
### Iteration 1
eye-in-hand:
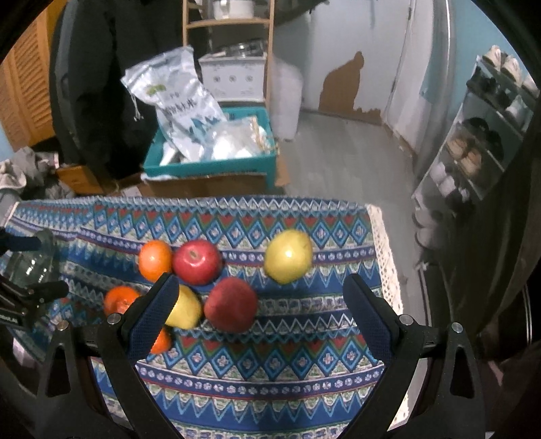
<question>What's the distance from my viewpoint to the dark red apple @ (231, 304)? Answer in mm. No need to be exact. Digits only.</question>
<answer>227</answer>
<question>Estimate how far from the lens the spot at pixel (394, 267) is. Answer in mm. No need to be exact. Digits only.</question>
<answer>289</answer>
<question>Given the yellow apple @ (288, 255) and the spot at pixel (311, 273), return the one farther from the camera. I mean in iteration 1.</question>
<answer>spot at pixel (311, 273)</answer>

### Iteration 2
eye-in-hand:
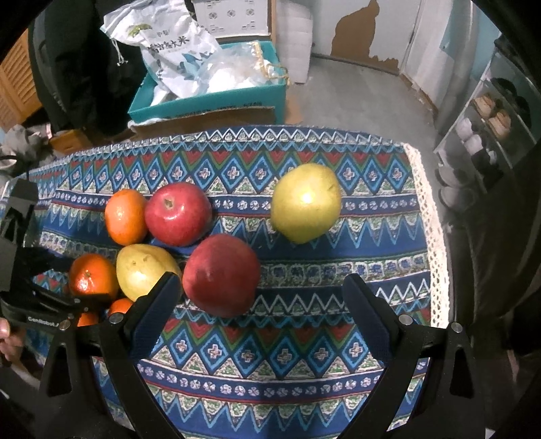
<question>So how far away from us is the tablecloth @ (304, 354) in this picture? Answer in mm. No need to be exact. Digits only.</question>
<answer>172</answer>
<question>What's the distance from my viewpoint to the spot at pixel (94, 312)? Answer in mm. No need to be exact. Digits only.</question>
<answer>144</answer>

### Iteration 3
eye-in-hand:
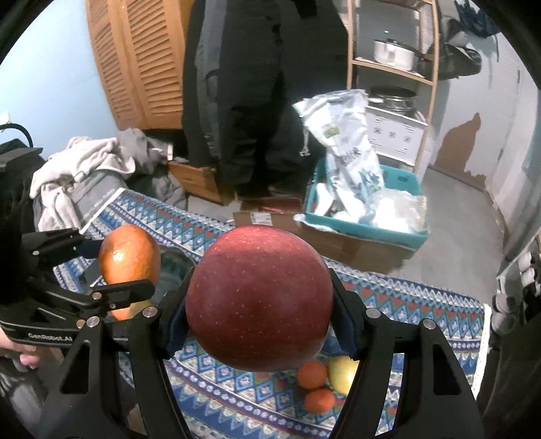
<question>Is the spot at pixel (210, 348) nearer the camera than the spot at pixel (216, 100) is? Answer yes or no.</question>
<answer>yes</answer>

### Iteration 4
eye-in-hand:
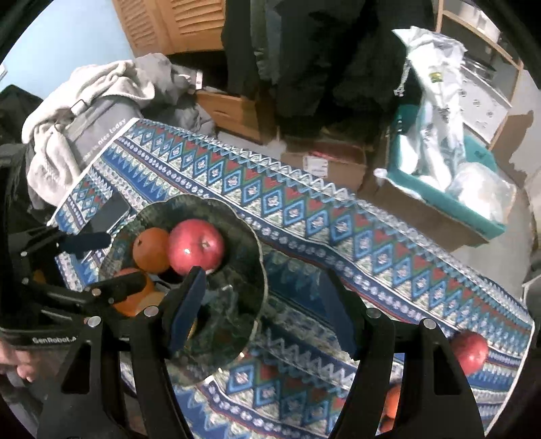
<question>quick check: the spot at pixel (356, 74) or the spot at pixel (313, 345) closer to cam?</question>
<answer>spot at pixel (313, 345)</answer>
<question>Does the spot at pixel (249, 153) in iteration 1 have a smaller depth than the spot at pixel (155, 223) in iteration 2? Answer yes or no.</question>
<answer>no</answer>
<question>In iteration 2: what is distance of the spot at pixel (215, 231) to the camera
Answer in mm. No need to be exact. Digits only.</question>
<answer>231</answer>
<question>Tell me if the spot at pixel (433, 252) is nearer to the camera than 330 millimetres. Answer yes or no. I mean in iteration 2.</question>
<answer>yes</answer>
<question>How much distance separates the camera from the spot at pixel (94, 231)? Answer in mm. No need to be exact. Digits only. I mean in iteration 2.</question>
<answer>227</answer>
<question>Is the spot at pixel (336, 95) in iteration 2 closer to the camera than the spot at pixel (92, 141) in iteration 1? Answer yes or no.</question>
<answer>no</answer>
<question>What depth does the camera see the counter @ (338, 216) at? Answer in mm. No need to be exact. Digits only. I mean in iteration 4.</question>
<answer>247</answer>
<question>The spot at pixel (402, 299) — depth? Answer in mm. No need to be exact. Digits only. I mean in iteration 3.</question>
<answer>305</answer>
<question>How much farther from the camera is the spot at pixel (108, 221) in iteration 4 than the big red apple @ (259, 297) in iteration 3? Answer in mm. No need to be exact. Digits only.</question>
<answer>252</answer>
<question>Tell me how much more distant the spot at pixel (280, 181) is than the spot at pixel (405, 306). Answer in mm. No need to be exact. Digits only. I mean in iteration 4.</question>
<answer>92</answer>
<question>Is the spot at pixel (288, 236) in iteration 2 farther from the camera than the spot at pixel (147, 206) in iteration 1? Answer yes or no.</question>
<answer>no</answer>
